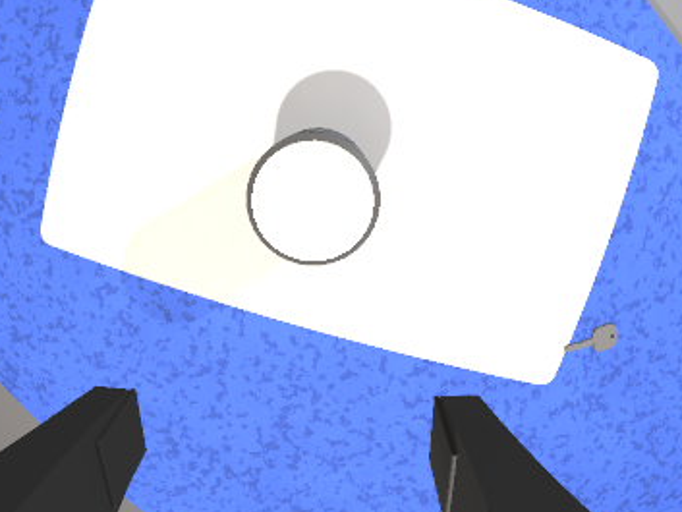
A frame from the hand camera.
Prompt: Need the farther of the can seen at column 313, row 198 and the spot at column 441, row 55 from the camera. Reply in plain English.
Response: Comparing the spot at column 441, row 55 and the can seen at column 313, row 198, the more distant object is the spot at column 441, row 55.

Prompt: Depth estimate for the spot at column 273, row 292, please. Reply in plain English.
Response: Judging by eye, the spot at column 273, row 292 is 0.426m from the camera.

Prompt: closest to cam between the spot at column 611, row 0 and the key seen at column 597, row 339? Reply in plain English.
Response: Between the key seen at column 597, row 339 and the spot at column 611, row 0, the nearer to the camera turns out to be the spot at column 611, row 0.

